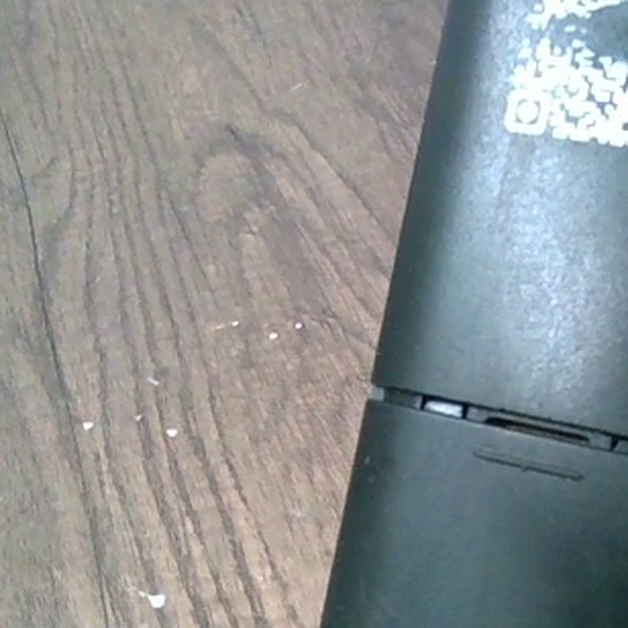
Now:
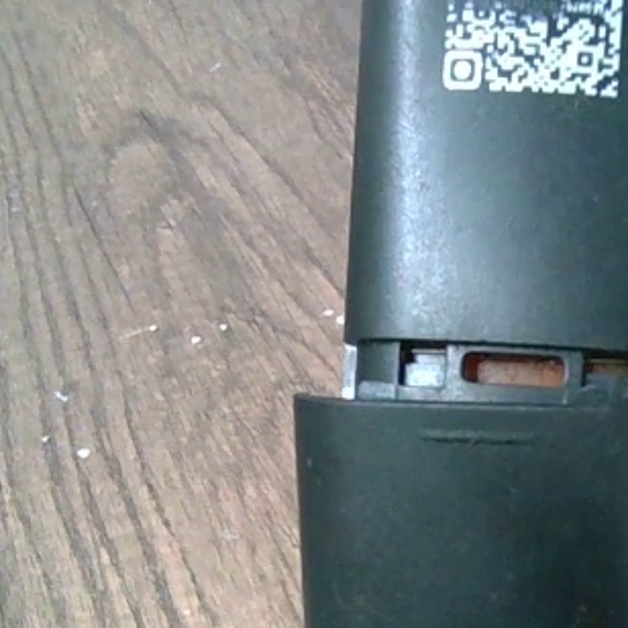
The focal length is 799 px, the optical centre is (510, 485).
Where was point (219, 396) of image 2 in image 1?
[293, 388]
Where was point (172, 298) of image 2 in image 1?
[253, 297]
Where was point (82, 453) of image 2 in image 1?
[171, 432]
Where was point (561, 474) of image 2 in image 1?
moved
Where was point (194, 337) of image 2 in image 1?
[272, 333]
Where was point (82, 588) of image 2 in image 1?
[169, 552]
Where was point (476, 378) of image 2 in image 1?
moved
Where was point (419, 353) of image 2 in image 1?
moved
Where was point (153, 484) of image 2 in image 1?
[233, 463]
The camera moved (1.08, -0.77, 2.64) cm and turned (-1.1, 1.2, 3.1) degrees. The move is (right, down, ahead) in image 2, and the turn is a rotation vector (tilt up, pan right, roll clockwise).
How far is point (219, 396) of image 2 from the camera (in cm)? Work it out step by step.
Match in image 1: (293, 388)
Lens distortion: small
With the camera's turn undone = (293, 388) rotated by (1.1, -1.2, -3.1) degrees = (269, 384)
Parallax in x = 269 - 219 = 50 px
Pixels from centre = 269 - 510 = -241 px
Depth = (focal length * move right - pixels from centre * move ahead) / parallax = (799 * 1.08 - (-241) * 2.64) / 50 = (862.92 - (-636.24)) / 50 = 1499.16 / 50 = 30.0 cm
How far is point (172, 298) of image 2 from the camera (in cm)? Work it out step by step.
Match in image 1: (253, 297)
Lens distortion: small
With the camera's turn undone = (253, 297) rotated by (1.1, -1.2, -3.1) degrees = (223, 294)
Parallax in x = 223 - 172 = 51 px
Pixels from centre = 223 - 510 = -287 px
Depth = (focal length * move right - pixels from centre * move ahead) / parallax = (799 * 1.08 - (-287) * 2.64) / 51 = (862.92 - (-757.68)) / 51 = 1620.6 / 51 = 31.8 cm
